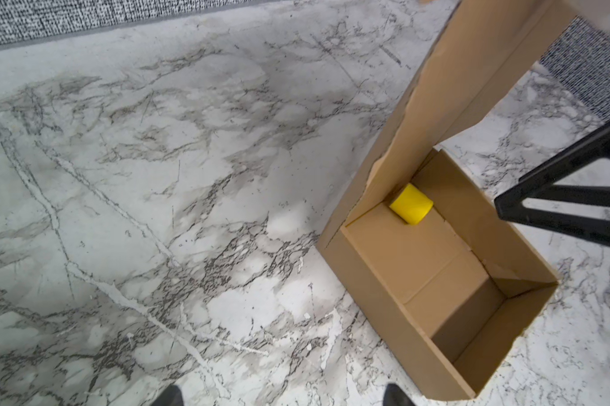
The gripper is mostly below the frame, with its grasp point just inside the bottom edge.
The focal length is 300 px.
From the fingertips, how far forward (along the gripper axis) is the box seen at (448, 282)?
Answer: Close to 7.3 inches.
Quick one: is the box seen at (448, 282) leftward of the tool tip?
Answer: No
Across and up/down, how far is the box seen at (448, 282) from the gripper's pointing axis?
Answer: The gripper should go 6.7 inches right and 3.6 inches down.
